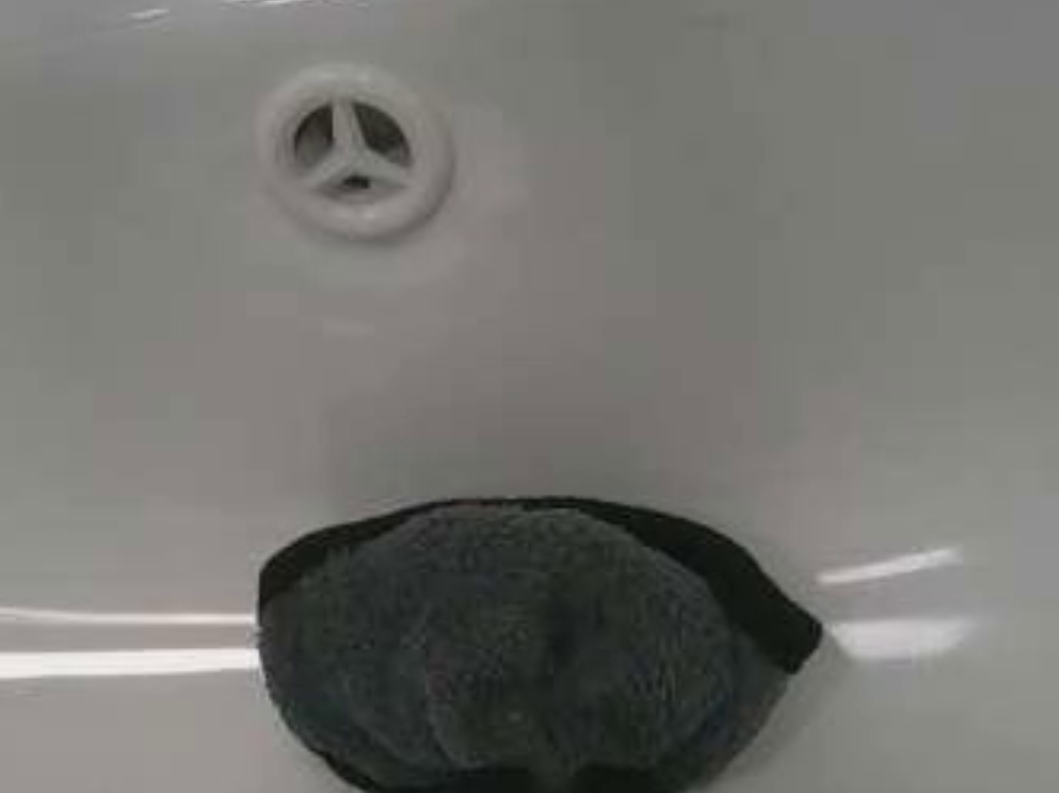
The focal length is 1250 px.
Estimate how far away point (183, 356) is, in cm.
21.1
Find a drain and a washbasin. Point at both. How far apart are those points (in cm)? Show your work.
Drain: at (356, 158), depth ≈ 17.6 cm
Washbasin: at (967, 145), depth ≈ 17.0 cm
Difference across the image ≈ 8.5 cm
Depth difference = 17.6 - 17.0 = 0.6 cm
Total distance = √(difference across the image² + depth difference²) = √(8.5² + 0.6²) = 8.5 cm
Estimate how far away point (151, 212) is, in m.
0.190
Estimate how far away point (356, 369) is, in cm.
20.6
